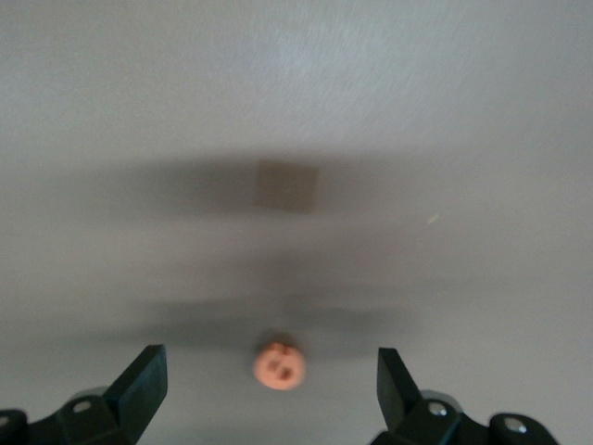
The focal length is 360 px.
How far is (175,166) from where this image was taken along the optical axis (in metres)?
0.181

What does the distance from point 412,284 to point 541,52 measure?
0.409 feet

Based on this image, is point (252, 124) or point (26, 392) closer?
point (252, 124)

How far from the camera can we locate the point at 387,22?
0.524ft

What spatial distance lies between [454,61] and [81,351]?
0.258 metres

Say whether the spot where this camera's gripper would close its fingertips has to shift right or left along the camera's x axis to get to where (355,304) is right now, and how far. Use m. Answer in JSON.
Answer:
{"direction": "right", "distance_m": 0.042}

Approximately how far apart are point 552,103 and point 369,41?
0.298 feet

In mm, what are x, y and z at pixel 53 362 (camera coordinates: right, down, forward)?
(-150, 84, 217)

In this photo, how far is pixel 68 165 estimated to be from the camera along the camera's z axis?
18.3cm

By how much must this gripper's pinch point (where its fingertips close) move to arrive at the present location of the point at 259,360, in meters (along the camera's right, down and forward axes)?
(-0.011, 0.018, 0.040)

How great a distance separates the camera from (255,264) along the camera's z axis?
19.4 cm

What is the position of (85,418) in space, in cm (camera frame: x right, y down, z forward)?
(-6.0, 5.5, 10.0)

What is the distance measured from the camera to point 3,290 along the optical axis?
20.4cm

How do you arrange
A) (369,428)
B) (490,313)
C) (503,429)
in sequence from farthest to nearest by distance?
(369,428)
(490,313)
(503,429)

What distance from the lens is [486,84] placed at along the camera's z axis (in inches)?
6.50

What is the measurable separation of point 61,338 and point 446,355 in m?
0.227

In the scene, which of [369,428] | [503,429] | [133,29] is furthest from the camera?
[369,428]

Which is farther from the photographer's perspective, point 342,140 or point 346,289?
point 346,289

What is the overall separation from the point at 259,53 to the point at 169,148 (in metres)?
0.064

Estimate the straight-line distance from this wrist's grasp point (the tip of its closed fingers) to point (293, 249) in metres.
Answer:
0.054

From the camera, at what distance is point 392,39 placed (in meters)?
0.162

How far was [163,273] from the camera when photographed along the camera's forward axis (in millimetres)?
198

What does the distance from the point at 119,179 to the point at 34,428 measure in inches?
4.60

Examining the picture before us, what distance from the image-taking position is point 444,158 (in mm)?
175

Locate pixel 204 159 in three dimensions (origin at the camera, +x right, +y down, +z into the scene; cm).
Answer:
(-4.7, -3.2, 18.0)

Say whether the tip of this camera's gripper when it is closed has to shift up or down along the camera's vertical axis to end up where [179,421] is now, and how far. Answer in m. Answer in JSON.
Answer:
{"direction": "down", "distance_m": 0.066}
